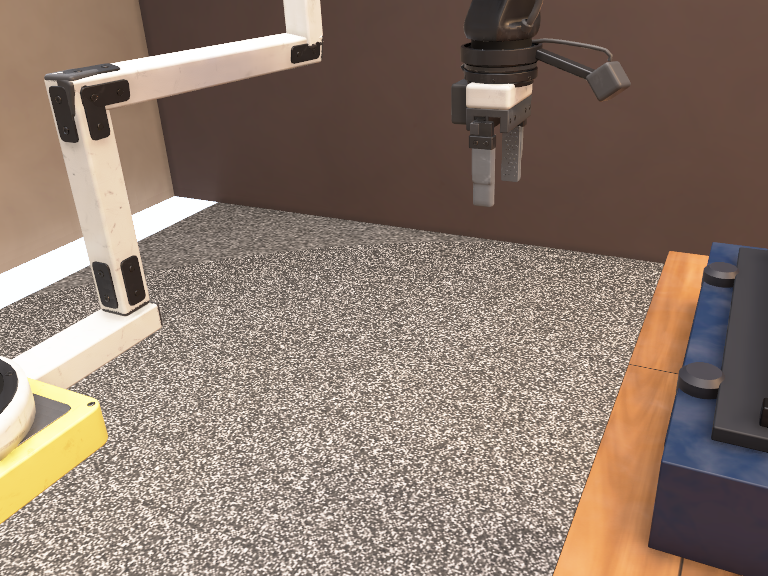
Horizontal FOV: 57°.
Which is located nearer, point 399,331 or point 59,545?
point 59,545

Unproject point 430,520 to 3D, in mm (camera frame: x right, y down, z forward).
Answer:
(115, 573, 1749)

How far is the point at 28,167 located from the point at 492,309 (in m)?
2.242

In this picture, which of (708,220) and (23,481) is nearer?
(23,481)

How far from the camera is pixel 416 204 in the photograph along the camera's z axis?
3459 mm

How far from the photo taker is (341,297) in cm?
287.9

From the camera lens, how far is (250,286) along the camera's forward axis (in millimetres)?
3014

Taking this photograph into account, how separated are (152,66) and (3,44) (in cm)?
302.8

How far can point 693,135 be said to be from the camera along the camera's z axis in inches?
108.90

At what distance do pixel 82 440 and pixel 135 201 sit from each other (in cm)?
369.7

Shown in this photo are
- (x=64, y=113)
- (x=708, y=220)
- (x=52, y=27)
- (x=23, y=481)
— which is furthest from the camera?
(x=52, y=27)

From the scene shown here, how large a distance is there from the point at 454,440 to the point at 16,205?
241.5 cm

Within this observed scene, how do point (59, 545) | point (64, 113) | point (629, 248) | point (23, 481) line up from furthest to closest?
point (629, 248), point (59, 545), point (64, 113), point (23, 481)

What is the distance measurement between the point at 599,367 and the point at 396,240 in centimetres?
134.6

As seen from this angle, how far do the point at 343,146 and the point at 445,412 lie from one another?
70.16 inches

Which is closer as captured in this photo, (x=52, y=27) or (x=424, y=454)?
(x=424, y=454)

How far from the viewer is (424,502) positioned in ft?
5.925

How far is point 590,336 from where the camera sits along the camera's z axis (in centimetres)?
251.0

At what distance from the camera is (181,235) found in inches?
141.61

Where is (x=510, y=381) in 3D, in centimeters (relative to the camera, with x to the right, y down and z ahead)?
(40.6, 30.0, 227.9)

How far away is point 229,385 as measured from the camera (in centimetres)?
233.4

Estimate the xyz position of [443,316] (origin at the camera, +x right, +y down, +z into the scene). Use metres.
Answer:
(0.226, 0.108, 2.694)

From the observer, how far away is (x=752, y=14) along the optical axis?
2516mm
